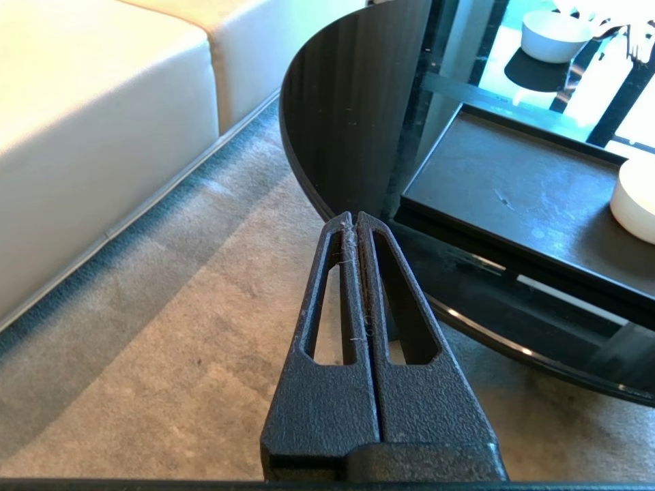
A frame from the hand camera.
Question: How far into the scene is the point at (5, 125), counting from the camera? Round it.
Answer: 63 centimeters

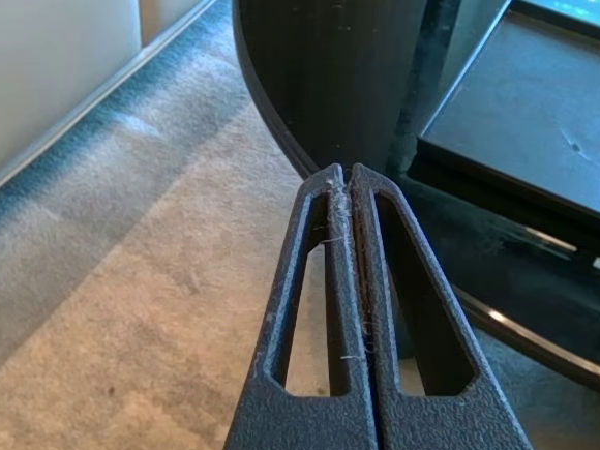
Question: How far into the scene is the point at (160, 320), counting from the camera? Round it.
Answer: 94 centimeters

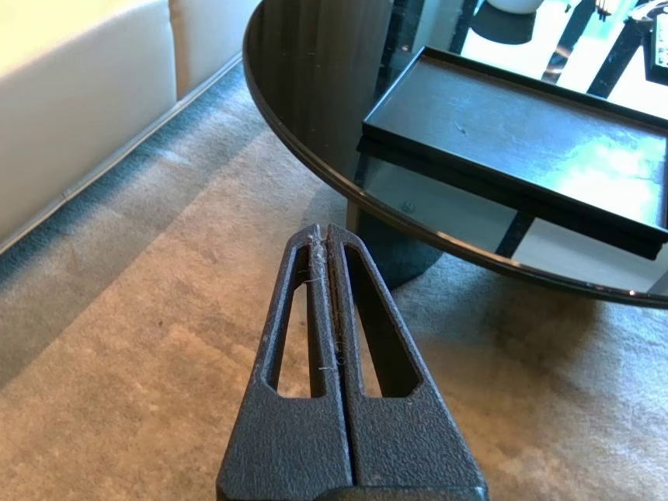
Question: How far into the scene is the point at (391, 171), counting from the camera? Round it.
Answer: 60 centimeters

